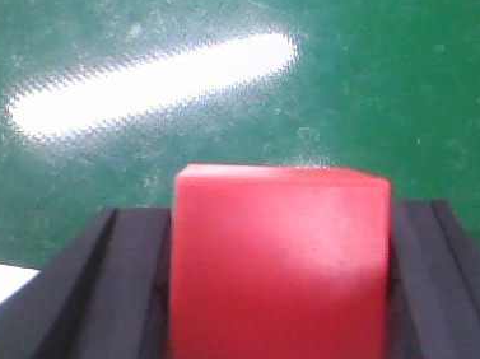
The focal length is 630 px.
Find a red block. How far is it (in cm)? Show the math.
Location: (279, 265)
Edges: (171, 281), (386, 287)
Size in the image = sqrt((386 - 171)^2 + (287 - 281)^2) = 215 px
Physical size: about 3.3 cm
Distance = focal length * physical size / size in the image = 630 * 3.3 / 215 = 9.7 cm
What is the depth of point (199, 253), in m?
0.096
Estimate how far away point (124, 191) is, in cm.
38.6
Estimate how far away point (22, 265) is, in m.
0.361
